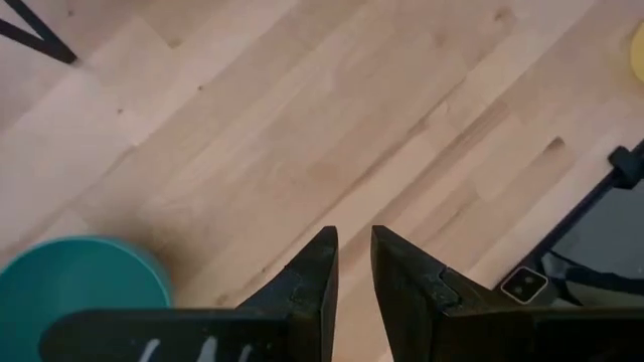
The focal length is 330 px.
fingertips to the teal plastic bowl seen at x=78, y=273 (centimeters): 34.7
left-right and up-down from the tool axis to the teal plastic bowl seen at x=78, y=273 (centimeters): 26.1 to the left, then 14.1 down
